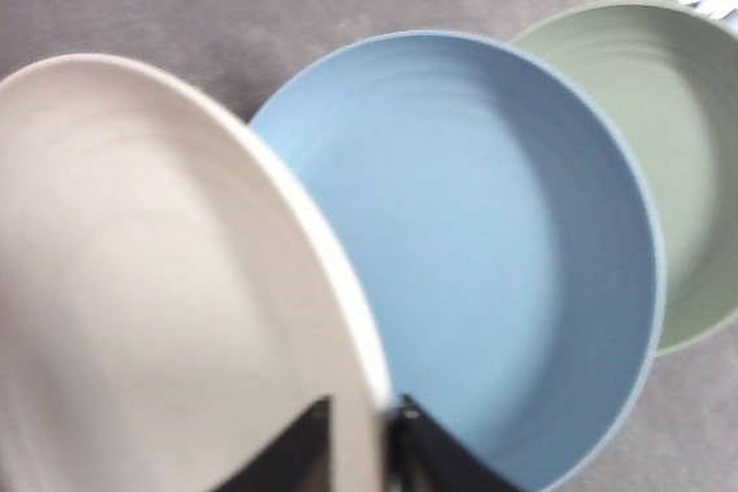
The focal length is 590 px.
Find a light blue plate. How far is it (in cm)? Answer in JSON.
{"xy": [483, 201], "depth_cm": 24.6}
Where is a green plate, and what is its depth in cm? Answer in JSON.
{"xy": [684, 89], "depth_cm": 32.1}
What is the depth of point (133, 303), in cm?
18.9
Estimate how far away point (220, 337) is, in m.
0.17
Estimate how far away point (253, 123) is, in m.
0.27
